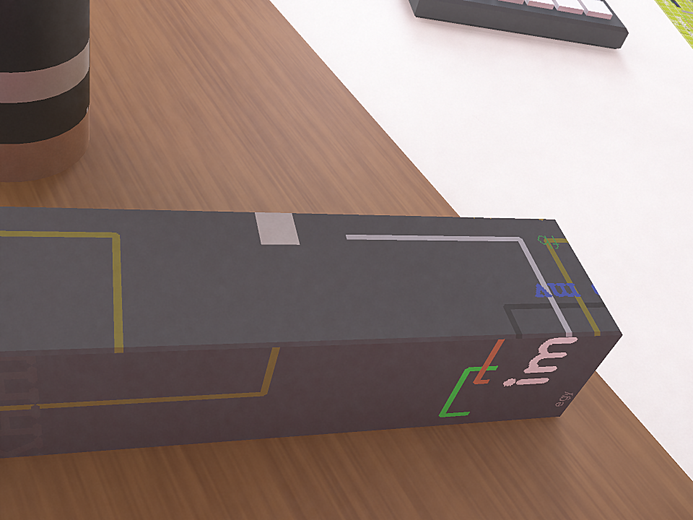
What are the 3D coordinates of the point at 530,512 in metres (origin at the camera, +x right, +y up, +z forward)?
(0.048, -0.066, 0.196)

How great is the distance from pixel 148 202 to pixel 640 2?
0.407 metres

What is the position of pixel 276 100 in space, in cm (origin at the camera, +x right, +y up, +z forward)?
(-2.8, 6.4, 30.2)

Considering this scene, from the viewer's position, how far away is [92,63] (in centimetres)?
29.1

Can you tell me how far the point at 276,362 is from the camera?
0.555 ft

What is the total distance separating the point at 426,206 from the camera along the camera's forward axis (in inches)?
10.90

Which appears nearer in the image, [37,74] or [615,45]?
[37,74]

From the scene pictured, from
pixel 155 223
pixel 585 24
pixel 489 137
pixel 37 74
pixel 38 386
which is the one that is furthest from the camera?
pixel 585 24

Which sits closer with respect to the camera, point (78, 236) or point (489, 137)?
point (78, 236)

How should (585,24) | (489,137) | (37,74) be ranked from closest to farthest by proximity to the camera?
(37,74)
(489,137)
(585,24)

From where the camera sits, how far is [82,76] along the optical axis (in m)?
0.231

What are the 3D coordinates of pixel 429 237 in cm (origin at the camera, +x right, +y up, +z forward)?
(2.2, 0.6, 20.2)

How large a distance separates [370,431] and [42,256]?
95mm

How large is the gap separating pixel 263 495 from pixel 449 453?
53mm

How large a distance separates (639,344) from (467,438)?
0.319ft

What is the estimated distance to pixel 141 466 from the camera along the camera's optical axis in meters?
0.180

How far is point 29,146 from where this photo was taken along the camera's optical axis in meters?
0.229

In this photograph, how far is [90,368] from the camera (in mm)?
156

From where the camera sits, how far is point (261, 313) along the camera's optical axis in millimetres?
170

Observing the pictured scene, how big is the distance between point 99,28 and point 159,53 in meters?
0.028

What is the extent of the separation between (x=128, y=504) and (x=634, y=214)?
0.810 feet

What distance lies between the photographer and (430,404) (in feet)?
0.649
